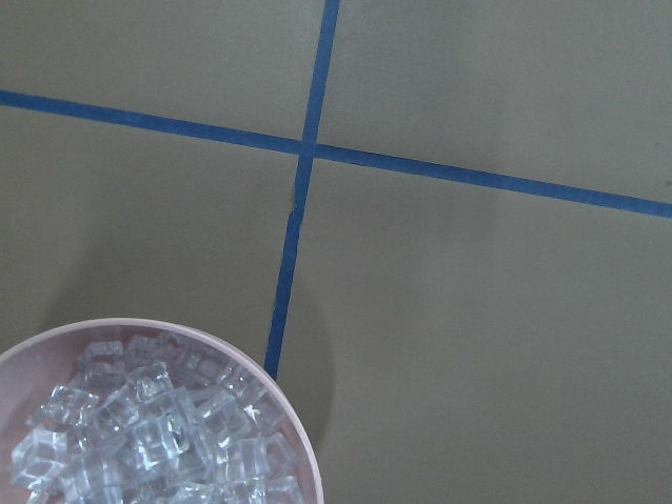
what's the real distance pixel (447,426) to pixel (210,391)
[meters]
The distance is about 0.169 m.

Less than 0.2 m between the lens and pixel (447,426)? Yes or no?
no

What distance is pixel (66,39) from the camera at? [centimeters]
33.3 cm from the camera.

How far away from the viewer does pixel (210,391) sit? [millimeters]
It's roughly 281 mm from the lens.

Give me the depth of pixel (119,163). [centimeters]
33.4 cm or so.

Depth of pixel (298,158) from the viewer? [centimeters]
The camera is 33.9 cm from pixel (298,158).

